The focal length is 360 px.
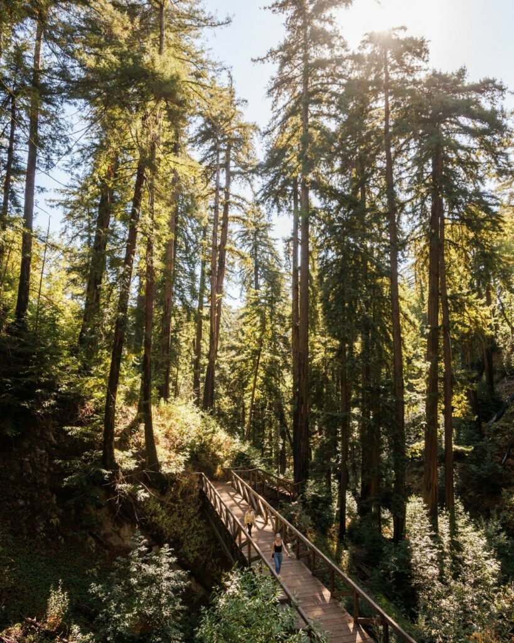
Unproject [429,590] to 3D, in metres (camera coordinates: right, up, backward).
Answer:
(4.72, -7.36, -9.94)

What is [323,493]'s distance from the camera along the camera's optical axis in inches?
609

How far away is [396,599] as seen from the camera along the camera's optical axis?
11.5m

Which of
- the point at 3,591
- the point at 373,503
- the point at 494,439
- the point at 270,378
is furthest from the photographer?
the point at 270,378

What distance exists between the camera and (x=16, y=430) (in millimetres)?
10867

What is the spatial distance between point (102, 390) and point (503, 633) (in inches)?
476

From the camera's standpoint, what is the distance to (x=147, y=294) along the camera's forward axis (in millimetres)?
13203

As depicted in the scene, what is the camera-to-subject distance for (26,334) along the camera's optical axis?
476 inches

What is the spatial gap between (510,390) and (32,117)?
104ft

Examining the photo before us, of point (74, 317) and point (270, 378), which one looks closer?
point (74, 317)

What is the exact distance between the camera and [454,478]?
20609 millimetres

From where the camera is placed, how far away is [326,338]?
63.2ft

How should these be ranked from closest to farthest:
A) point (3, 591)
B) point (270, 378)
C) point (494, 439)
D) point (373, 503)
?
1. point (3, 591)
2. point (373, 503)
3. point (494, 439)
4. point (270, 378)

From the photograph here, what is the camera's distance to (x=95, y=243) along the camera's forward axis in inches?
627

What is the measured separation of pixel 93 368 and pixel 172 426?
16.5 feet

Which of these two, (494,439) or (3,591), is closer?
(3,591)

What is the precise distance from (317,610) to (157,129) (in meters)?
14.1

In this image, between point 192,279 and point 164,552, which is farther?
point 192,279

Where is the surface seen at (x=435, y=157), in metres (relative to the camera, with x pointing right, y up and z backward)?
(7.26, 6.66, -14.79)

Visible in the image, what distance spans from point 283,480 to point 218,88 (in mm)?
15891

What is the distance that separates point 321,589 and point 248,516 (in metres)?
2.97

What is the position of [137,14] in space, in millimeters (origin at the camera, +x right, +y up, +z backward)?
(-4829, 12441, -14703)

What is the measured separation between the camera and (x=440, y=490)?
19891mm
